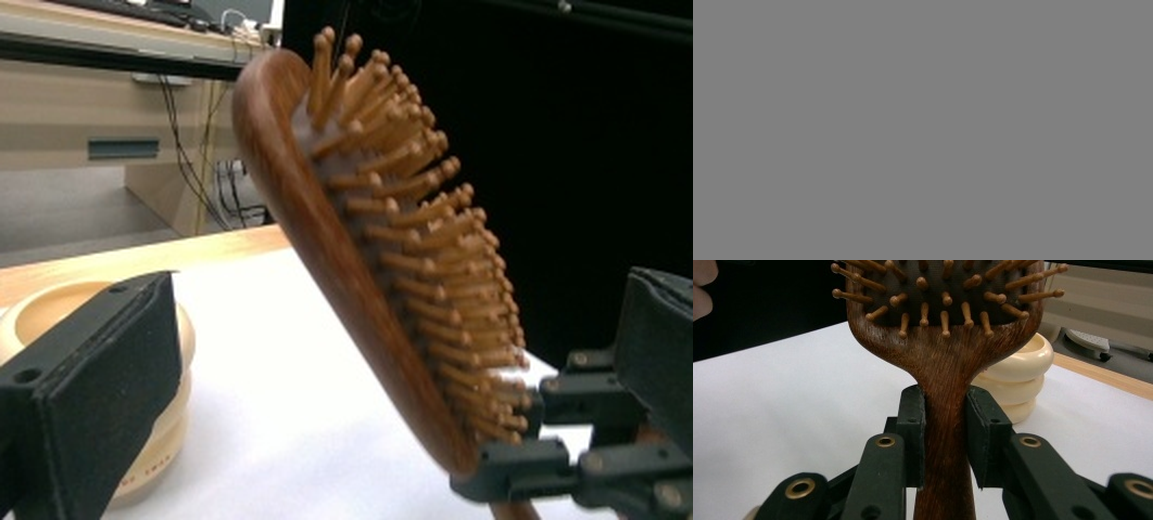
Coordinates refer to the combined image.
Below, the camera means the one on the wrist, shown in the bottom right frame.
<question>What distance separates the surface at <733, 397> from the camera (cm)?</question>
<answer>33.0 cm.</answer>
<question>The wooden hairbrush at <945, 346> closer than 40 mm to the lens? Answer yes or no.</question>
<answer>No.</answer>
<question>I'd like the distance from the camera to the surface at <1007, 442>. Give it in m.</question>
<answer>0.071 m.</answer>
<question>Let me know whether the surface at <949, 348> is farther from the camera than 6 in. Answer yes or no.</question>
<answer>No.</answer>
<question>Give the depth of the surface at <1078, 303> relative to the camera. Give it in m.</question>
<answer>1.229 m.</answer>
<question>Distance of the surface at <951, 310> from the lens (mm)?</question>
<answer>84 mm.</answer>
